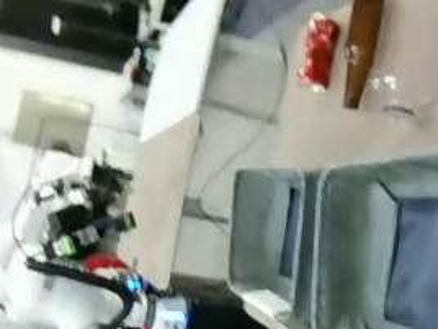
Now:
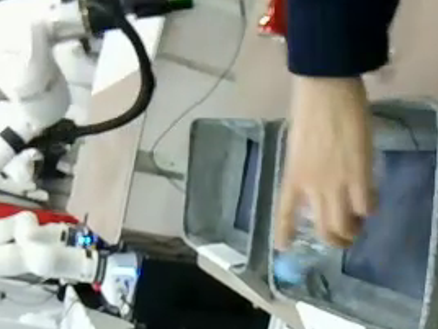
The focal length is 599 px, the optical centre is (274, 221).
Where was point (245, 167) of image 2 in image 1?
[289, 215]
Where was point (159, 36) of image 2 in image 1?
[203, 83]
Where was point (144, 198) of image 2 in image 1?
[192, 243]
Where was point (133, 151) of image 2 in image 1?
[180, 196]
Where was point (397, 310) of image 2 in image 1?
out of view
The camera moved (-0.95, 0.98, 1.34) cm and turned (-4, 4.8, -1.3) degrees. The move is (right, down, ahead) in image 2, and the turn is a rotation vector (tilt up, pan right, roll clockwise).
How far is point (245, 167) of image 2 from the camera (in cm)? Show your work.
In image 1: (289, 215)
Lens distortion: small
Without the rotation = (289, 215) rotated by (4, -4.8, 1.3) degrees = (239, 173)
Parallax in x = 239 - 245 = -6 px, too small to triangulate
Depth by eye ≈ 105.4 cm
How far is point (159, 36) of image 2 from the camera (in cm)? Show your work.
In image 1: (203, 83)
Lens distortion: too large to triangulate
Depth by eye ≈ 200.7 cm
